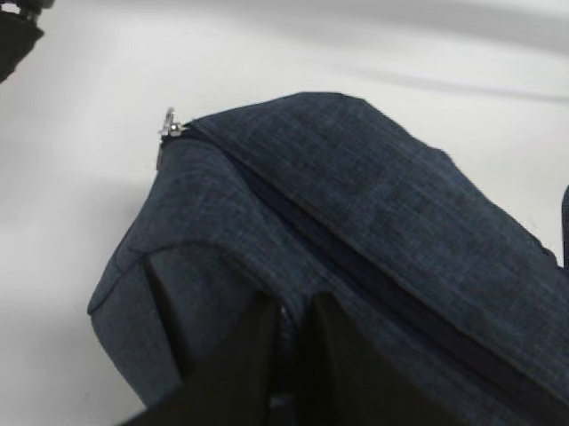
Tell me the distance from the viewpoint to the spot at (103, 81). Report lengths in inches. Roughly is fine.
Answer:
12 in.
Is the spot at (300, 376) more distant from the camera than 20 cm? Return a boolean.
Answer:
False
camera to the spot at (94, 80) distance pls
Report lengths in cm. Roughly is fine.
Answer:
30 cm.
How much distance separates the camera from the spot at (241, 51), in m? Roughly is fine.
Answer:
0.31 m.
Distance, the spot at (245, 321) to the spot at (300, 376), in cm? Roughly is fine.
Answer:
2 cm.
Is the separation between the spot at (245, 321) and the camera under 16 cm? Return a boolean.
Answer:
True
